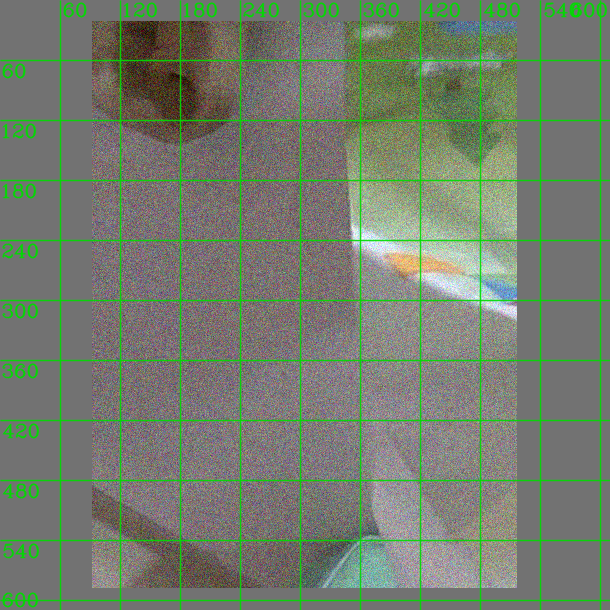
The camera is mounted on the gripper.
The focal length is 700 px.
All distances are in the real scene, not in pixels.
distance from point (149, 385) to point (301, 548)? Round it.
Roughly 21cm in a straight line.

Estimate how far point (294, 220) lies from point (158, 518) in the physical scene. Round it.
About 41cm apart.

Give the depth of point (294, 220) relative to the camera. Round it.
It's 52cm away.

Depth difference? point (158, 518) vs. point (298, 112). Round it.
28cm more distance.

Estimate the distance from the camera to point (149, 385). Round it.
Depth: 68cm.

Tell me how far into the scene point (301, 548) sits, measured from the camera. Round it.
66cm.

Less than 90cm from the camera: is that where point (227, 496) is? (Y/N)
Y

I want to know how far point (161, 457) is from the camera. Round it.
Approximately 71cm.

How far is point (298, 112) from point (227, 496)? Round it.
Best guess: 39cm.

